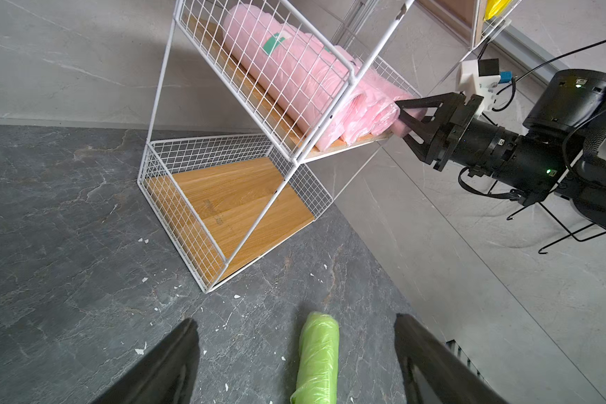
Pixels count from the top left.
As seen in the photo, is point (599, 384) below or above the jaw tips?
below
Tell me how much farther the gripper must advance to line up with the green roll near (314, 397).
9.0 cm
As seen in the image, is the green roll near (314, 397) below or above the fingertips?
below
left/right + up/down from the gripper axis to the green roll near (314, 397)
1.9 cm right, 23.9 cm down
